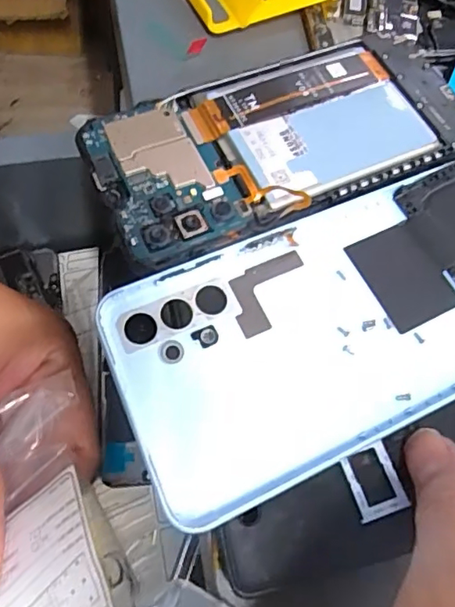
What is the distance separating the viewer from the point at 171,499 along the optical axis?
0.542ft

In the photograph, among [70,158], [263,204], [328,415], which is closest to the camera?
[328,415]

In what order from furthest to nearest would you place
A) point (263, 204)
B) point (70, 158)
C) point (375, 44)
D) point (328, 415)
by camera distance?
point (70, 158)
point (375, 44)
point (263, 204)
point (328, 415)

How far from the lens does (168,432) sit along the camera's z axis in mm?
174

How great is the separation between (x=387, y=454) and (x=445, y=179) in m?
0.109

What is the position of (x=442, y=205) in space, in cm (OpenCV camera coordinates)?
(8.4, -3.9, 21.5)

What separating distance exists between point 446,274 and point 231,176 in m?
0.087

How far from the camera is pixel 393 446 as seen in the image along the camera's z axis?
18.2 centimetres

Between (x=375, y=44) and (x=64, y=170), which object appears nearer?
(x=375, y=44)

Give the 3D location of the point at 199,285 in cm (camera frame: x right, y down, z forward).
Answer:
(-1.0, -0.7, 19.5)

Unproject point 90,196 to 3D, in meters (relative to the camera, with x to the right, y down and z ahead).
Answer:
(-0.085, -0.067, 0.329)

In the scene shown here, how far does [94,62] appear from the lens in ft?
3.655

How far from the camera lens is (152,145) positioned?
20.6 centimetres

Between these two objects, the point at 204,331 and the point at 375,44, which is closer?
the point at 204,331

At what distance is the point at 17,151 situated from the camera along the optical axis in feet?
0.907

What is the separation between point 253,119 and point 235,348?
9.3 cm

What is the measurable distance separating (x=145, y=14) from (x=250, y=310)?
6.85 inches

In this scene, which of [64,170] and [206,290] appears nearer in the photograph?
[206,290]

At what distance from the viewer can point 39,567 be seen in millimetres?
182

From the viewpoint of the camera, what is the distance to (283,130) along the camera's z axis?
213mm

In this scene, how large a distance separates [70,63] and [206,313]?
112.6cm

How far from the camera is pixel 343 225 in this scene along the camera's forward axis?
209 millimetres

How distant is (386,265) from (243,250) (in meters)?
0.054
